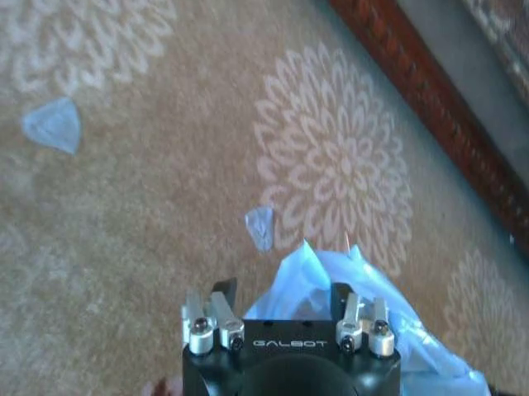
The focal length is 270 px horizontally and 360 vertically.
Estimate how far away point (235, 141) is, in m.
0.463
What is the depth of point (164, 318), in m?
0.359
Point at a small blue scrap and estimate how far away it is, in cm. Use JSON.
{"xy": [259, 225], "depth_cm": 45.6}
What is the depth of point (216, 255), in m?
0.410
